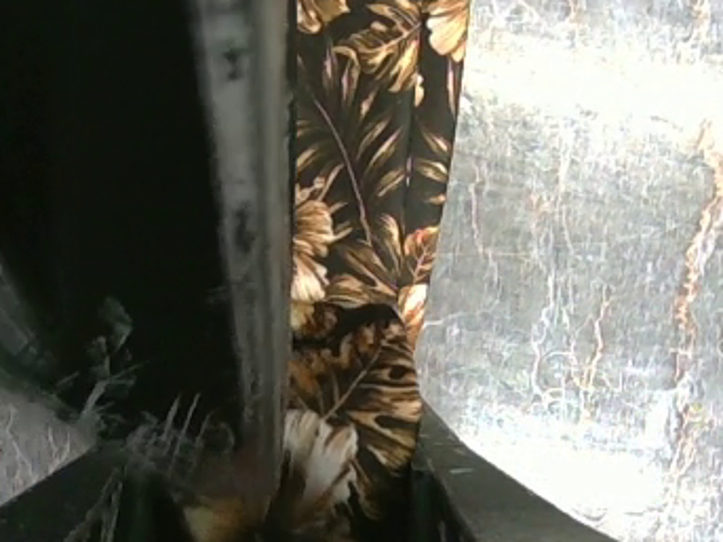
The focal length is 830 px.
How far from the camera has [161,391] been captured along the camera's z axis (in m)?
0.084

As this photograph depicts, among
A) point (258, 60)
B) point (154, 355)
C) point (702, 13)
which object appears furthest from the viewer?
point (702, 13)

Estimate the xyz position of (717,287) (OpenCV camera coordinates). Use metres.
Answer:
(0.064, 0.003, 0.154)

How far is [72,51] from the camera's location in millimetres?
49

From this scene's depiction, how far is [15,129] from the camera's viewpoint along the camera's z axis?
55mm

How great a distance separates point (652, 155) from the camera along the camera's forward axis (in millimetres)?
151

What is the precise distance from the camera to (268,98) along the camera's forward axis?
0.054 m

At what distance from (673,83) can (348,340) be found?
0.249ft

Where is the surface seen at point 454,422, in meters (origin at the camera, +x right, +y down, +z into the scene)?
(0.017, 0.028, 0.155)

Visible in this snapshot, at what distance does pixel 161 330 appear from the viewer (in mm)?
75

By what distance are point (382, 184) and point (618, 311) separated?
54 millimetres

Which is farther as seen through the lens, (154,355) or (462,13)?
(462,13)

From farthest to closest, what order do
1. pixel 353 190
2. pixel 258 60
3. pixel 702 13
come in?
pixel 702 13 → pixel 353 190 → pixel 258 60

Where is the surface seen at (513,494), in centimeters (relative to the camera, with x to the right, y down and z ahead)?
(1.7, 2.5, 9.4)

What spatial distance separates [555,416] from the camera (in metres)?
0.155

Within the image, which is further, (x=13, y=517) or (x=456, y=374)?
(x=456, y=374)

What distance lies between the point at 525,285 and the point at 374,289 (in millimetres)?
37

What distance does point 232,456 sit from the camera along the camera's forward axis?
9.7 centimetres

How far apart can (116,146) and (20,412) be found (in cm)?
11.1

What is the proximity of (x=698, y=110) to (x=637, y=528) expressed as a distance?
0.077 metres

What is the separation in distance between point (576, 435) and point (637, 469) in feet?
0.044

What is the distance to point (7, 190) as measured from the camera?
60mm

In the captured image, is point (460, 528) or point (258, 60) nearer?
point (258, 60)
